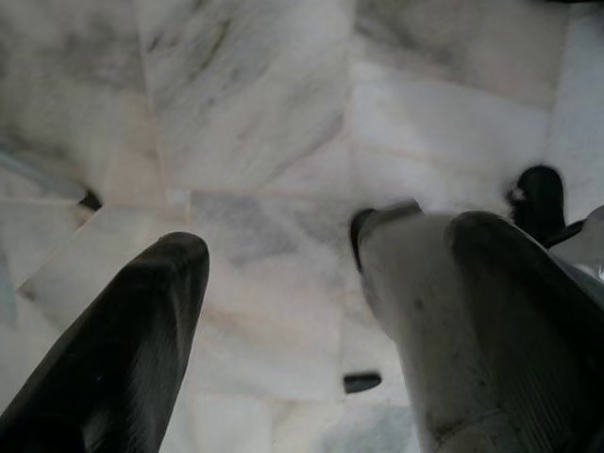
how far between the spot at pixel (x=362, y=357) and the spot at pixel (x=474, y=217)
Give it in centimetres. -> 59.5 cm.
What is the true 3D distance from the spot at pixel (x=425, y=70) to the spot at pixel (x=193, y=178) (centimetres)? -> 39.5 cm.
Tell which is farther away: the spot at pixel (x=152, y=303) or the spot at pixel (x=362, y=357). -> The spot at pixel (x=362, y=357).
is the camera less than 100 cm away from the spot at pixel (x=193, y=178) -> Yes.
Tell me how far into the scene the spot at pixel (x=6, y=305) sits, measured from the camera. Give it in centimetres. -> 69.9 cm.
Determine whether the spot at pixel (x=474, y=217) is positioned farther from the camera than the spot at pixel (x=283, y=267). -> No.
